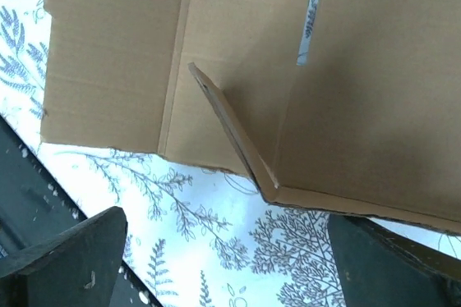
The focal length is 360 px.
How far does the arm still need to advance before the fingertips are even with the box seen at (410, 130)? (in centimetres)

4

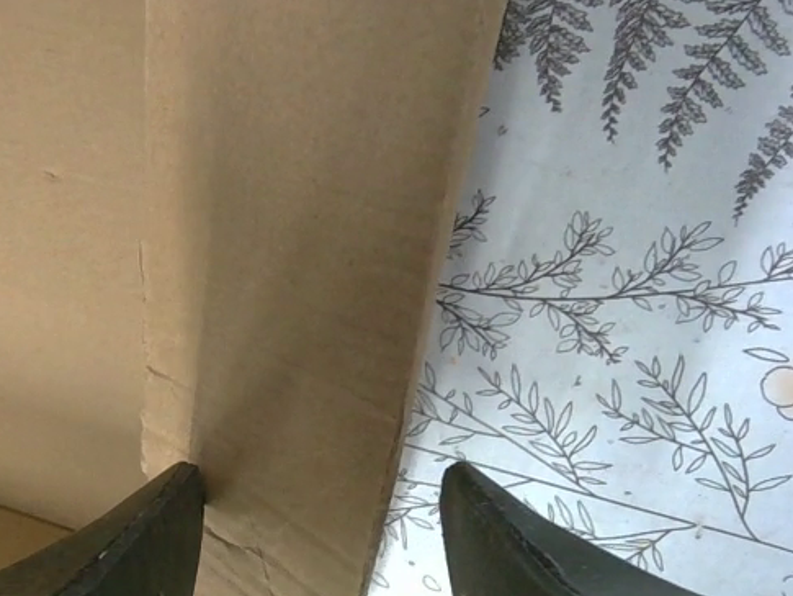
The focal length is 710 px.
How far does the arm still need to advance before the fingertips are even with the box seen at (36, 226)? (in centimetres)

7

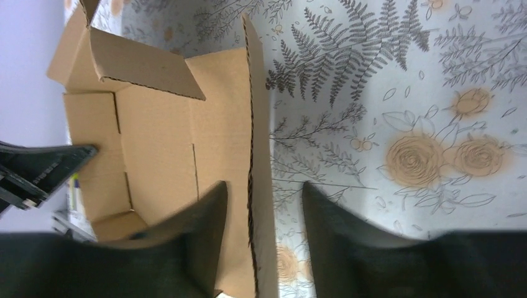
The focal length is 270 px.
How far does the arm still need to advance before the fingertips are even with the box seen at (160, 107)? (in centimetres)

11

